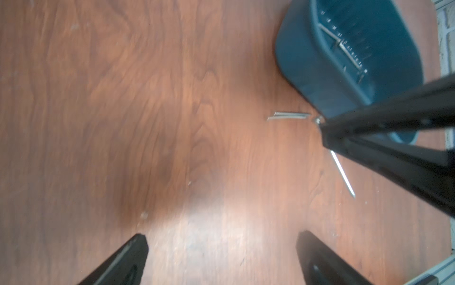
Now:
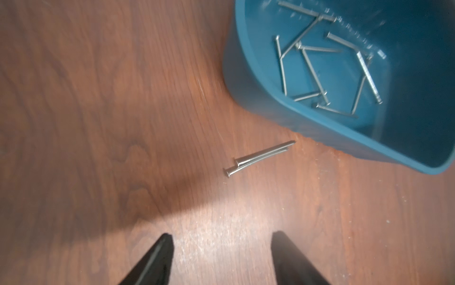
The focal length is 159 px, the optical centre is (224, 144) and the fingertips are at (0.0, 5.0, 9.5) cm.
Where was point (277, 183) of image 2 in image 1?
[296, 139]
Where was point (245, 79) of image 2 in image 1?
[301, 32]
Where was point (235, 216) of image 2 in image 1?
[266, 152]
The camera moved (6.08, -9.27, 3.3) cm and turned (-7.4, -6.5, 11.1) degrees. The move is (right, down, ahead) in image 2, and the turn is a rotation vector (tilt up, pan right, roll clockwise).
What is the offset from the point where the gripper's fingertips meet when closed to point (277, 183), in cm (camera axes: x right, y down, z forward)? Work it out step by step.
Match in image 1: (296, 139)
Lens distortion: small
With the camera's turn undone = (296, 139) rotated by (7.4, 6.5, -11.1) degrees = (316, 101)
Shift in y = 101 - 183 = -82 px
Pixels from centre = 101 - 144 = -43 px
Depth = (focal length * move down - pixels from centre * move ahead) / shift = (159 * (-9.27) - (-43) * 3.3) / (-82) = (-1473.93 - (-141.9)) / (-82) = -1332.03 / (-82) = 16.2 cm
Right of the camera ~ 5.3 cm
Down from the camera ~ 3.7 cm
Offset = (right, down, depth) - fingertips = (5.3, 3.7, 16.2) - (0.0, 5.0, 9.5) = (5.3, -1.3, 6.7) cm
Would closing now pinch that exact spot? no
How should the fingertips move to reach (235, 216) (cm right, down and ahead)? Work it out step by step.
Match in image 1: (266, 152)
Lens distortion: small
With the camera's turn undone = (266, 152) rotated by (7.4, 6.5, -11.1) degrees = (285, 121)
Shift in y = 121 - 216 = -95 px
Pixels from centre = 121 - 144 = -23 px
Depth = (focal length * move down - pixels from centre * move ahead) / shift = (159 * (-9.27) - (-23) * 3.3) / (-95) = (-1473.93 - (-75.9)) / (-95) = -1398.03 / (-95) = 14.7 cm
Right of the camera ~ 1.0 cm
Down from the camera ~ 6.2 cm
Offset = (right, down, depth) - fingertips = (1.0, 6.2, 14.7) - (0.0, 5.0, 9.5) = (1.0, 1.2, 5.2) cm
Would closing now pinch that exact spot? no
